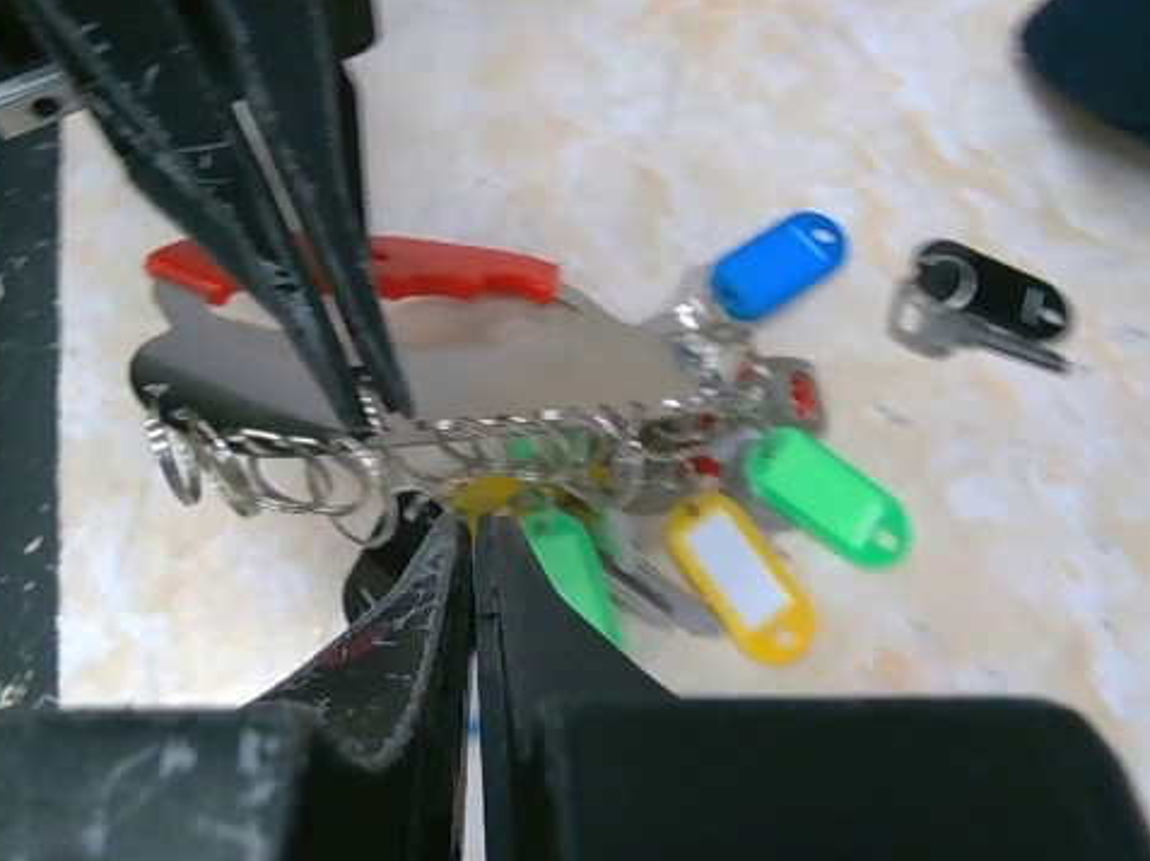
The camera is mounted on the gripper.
**If detections are sorted by top-left-origin y in descending order, which comes first, the black-tagged key @ (958, 278) or the green key @ (791, 471)?**
The green key

**With pixel columns counted from the left edge, is the black-tagged key @ (958, 278)'s column minus the centre column negative or positive?**
Positive

**After spinning the image a full circle, would the green key @ (791, 471) lie right or left of centre?**
Right

**Picture a shutter sliding down over the image from the top. Which gets covered first: the black-tagged key @ (958, 278) or the green key @ (791, 471)?**
The black-tagged key

